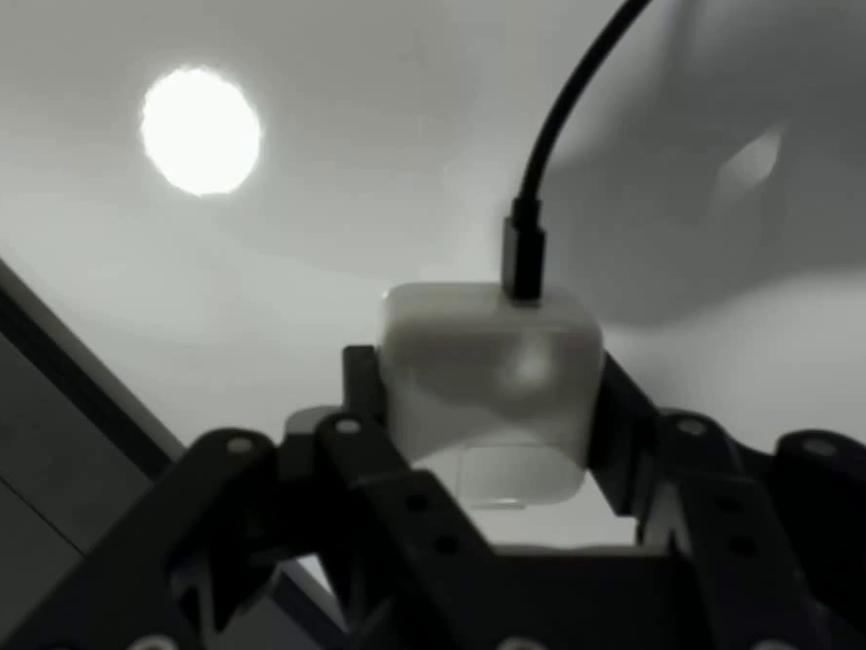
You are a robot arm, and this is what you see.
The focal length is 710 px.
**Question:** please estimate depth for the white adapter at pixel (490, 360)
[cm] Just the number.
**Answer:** 14.1

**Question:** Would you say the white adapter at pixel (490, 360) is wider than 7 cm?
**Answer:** nope

